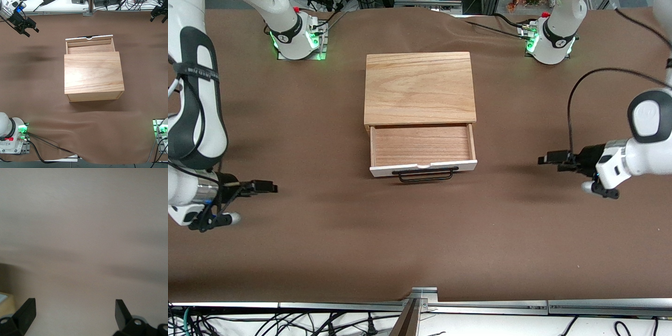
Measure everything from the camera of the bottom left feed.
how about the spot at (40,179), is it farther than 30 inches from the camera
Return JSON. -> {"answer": false}
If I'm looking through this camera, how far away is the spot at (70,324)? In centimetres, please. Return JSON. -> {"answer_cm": 45.4}
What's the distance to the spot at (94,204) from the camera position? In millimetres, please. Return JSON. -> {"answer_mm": 327}
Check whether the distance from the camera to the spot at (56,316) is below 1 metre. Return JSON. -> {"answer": true}
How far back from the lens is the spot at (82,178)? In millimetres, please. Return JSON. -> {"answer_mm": 317}
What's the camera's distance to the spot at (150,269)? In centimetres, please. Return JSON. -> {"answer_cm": 33.9}
